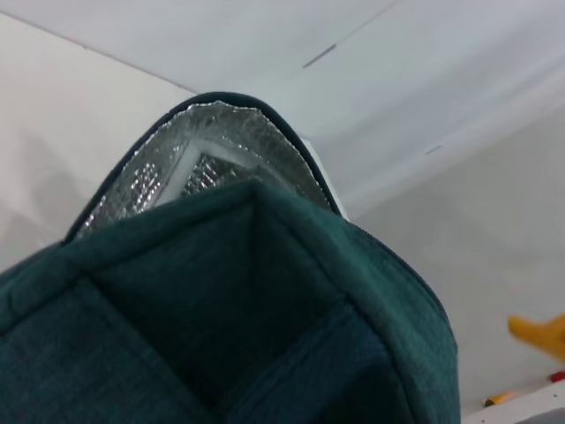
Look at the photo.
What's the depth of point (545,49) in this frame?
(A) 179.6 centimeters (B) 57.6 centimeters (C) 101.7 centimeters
(C) 101.7 centimeters
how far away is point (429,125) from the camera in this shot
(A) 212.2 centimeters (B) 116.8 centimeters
(B) 116.8 centimeters
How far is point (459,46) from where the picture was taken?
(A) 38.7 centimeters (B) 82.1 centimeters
(B) 82.1 centimeters
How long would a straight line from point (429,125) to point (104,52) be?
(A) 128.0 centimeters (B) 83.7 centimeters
(B) 83.7 centimeters
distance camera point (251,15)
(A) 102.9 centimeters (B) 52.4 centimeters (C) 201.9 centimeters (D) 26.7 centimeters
(B) 52.4 centimeters
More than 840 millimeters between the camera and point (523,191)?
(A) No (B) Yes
(B) Yes
